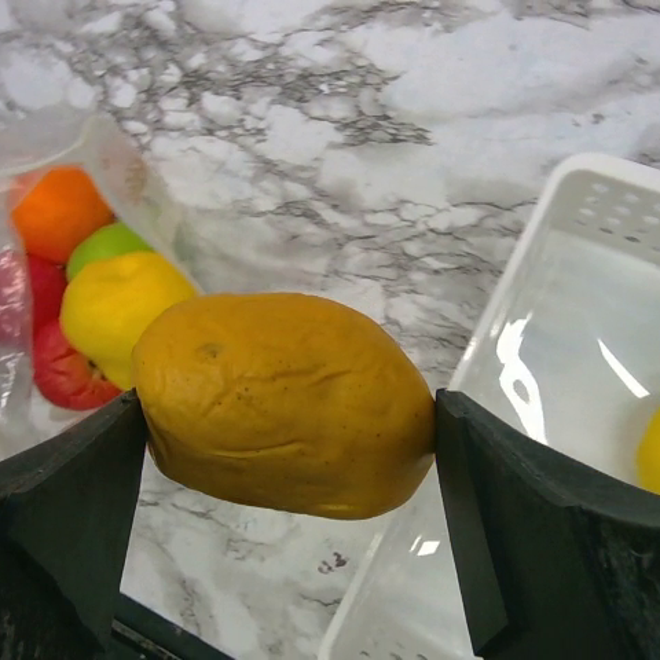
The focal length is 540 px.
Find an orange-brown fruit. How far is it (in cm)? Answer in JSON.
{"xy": [283, 392], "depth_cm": 12.7}
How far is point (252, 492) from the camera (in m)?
0.137
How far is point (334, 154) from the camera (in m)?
0.384
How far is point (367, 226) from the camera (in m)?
0.371
